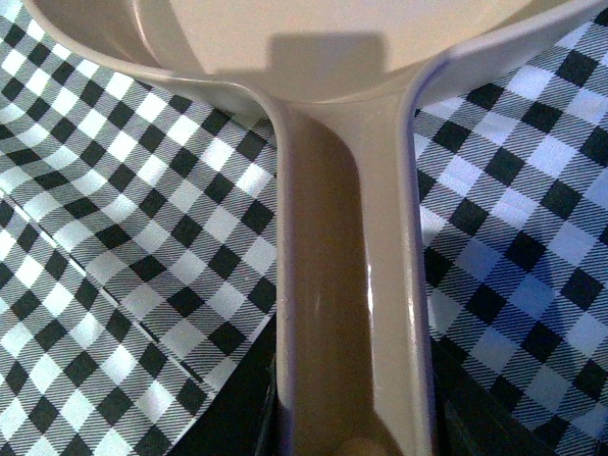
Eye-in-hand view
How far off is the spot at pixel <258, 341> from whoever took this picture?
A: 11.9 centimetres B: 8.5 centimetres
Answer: B
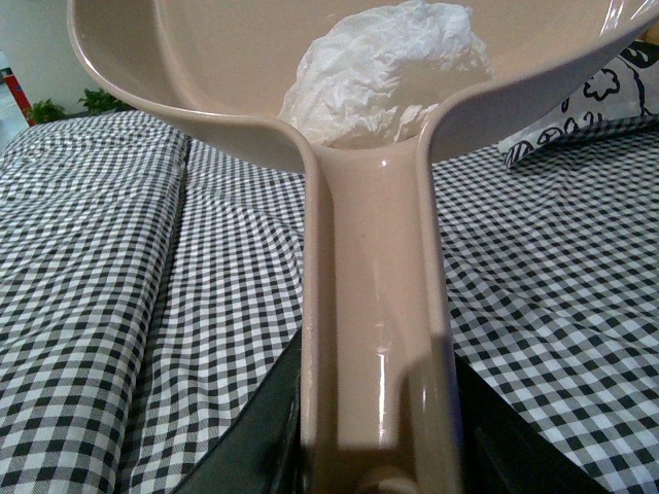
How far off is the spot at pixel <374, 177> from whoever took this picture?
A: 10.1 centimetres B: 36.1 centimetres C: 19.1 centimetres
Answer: A
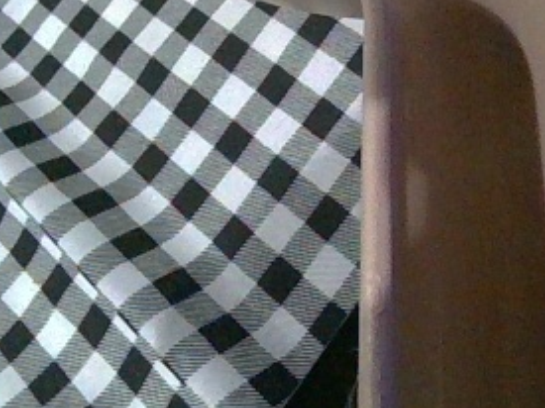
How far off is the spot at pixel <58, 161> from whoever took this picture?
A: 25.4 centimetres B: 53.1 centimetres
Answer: A
